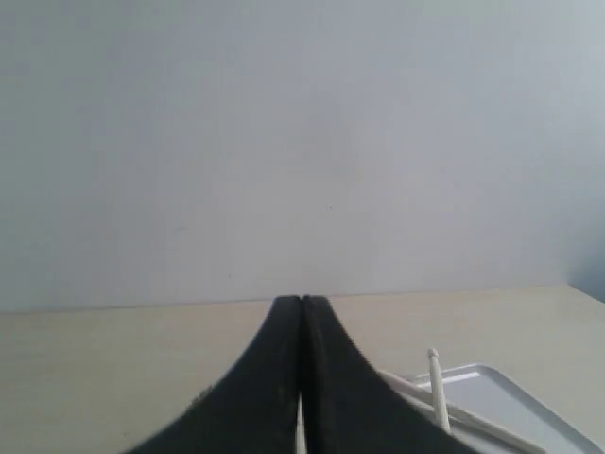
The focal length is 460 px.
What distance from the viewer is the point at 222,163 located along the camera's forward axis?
66.4 cm

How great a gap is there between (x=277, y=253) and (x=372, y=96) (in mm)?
290

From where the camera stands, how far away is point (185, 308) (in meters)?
0.711

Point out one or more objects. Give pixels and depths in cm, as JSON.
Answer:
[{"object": "tray", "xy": [510, 401], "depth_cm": 60.7}, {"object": "drumstick", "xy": [439, 388], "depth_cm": 56.4}]

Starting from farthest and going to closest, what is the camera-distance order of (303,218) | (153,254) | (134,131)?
1. (303,218)
2. (153,254)
3. (134,131)

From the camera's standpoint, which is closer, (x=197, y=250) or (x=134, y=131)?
(x=134, y=131)

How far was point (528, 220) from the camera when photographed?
0.953 m

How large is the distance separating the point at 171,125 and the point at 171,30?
117 millimetres

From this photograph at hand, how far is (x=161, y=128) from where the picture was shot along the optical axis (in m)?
0.615

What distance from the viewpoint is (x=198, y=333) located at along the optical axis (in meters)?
0.650

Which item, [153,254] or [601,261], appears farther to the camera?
[601,261]

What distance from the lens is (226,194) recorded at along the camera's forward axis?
68.4cm

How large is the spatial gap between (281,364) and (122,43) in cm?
57.0

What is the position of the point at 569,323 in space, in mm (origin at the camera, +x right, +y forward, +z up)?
(503, 880, -219)

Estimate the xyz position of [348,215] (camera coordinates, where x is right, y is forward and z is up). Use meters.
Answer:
(0.080, 0.780, -0.015)

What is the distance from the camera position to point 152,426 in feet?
1.566

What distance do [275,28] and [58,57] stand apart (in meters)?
0.268

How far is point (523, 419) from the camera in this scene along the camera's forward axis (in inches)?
22.71
